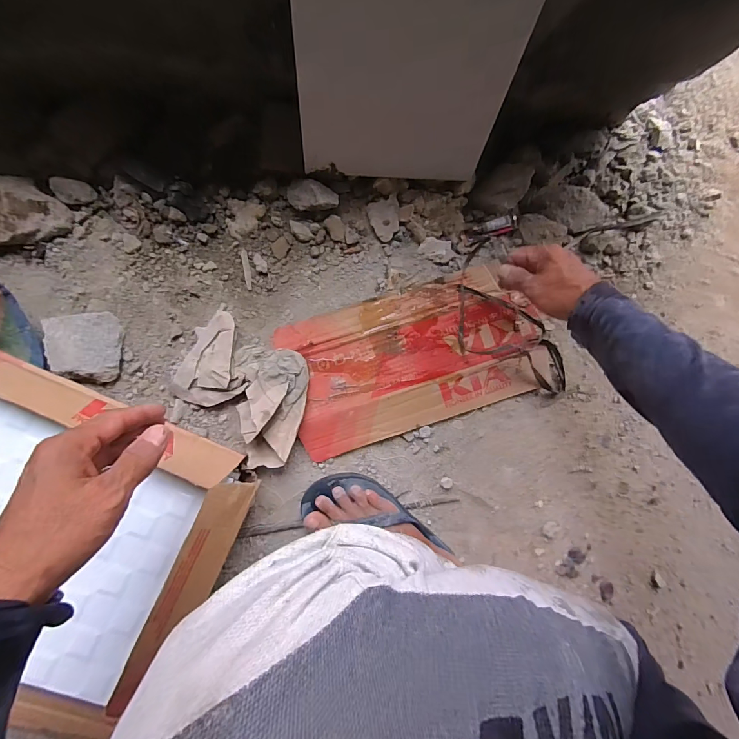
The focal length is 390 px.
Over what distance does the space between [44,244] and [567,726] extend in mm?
748

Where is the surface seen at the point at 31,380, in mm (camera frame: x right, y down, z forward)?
(-373, 12, 426)

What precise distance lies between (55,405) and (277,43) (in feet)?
1.616

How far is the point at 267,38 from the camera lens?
1.508 feet

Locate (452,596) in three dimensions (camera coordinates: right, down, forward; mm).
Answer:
(44, 119, 203)

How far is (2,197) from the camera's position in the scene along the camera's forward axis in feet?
1.692

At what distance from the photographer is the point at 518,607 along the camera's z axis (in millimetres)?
229

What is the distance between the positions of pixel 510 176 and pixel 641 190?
0.271 metres

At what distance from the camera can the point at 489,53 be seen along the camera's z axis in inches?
17.09

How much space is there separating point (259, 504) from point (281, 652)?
431 mm

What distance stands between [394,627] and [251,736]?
67 millimetres

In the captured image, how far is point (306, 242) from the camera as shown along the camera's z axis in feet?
1.927

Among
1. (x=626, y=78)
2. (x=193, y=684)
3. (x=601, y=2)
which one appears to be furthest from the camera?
(x=626, y=78)

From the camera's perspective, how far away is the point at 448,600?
198 mm

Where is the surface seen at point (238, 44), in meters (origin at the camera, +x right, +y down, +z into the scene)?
(-0.157, -0.390, 0.463)

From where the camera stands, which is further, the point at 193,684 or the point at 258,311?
the point at 258,311

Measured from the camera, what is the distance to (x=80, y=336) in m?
0.510

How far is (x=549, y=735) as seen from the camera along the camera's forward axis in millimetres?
174

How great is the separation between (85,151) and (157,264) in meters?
0.185

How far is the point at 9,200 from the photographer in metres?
0.518

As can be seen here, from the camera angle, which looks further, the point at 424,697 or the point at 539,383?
the point at 539,383

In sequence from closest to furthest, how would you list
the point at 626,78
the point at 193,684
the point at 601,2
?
the point at 193,684 < the point at 601,2 < the point at 626,78

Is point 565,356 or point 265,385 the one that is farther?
point 565,356
